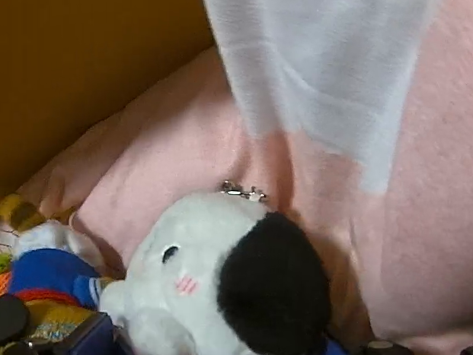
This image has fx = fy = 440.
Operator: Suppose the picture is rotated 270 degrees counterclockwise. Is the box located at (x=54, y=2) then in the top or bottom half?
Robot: top
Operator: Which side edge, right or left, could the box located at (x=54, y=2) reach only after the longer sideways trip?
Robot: right
